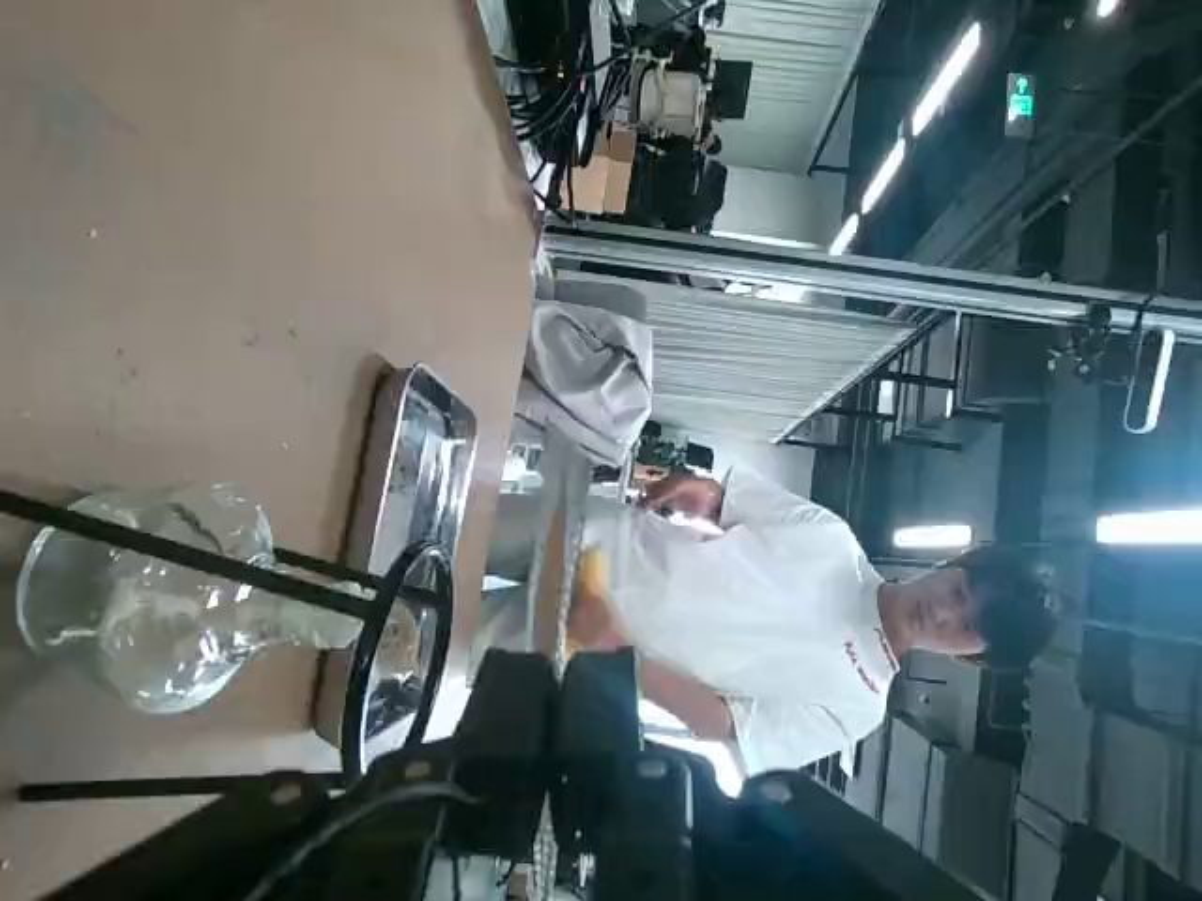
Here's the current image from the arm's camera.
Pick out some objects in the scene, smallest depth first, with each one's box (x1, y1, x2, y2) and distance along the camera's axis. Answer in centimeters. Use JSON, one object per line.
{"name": "black metal ring stand", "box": [0, 490, 455, 803], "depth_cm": 19.8}
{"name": "clear glass flask", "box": [17, 484, 419, 713], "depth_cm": 22.9}
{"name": "silver metal tray", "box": [314, 364, 477, 751], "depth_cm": 58.0}
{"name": "cardboard box", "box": [560, 126, 637, 214], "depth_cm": 273.1}
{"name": "green exit sign", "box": [1005, 73, 1037, 139], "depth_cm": 429.8}

